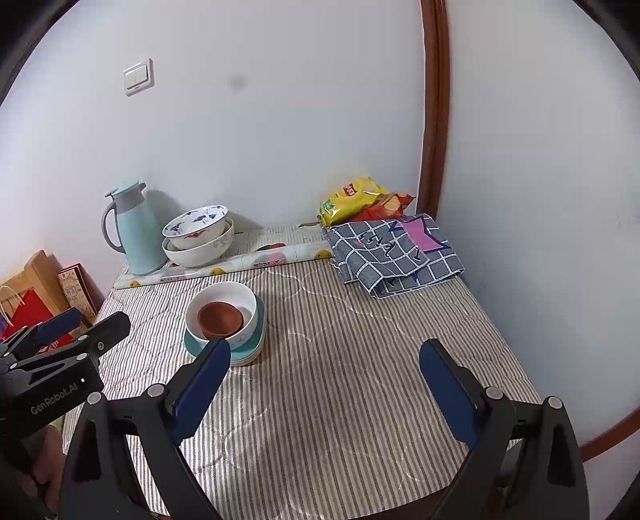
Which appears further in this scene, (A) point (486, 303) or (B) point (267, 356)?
(A) point (486, 303)

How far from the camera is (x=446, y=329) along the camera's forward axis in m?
0.400

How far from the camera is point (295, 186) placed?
0.651 metres

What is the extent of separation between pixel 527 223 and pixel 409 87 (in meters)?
0.480

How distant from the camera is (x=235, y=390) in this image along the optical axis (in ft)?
1.068

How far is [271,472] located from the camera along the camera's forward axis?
0.232m

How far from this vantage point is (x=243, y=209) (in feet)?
2.150

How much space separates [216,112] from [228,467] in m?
0.719

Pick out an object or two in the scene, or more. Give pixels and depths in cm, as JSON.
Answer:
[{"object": "larger white bowl", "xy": [199, 251], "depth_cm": 49.0}, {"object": "small brown bowl", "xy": [220, 317], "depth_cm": 36.2}, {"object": "blue-patterned bowl", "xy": [196, 222], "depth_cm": 60.7}]

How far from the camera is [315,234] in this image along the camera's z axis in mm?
651

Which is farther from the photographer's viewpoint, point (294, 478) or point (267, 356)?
point (267, 356)

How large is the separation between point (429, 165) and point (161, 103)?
0.783 m

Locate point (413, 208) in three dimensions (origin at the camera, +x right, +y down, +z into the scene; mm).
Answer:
(297, -216, 770)

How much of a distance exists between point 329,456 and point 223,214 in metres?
0.570

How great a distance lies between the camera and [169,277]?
50.7 centimetres

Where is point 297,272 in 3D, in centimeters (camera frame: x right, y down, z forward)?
(-6.0, -0.1, 53.4)

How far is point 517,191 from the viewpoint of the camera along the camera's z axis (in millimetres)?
387

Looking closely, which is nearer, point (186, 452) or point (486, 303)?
point (186, 452)
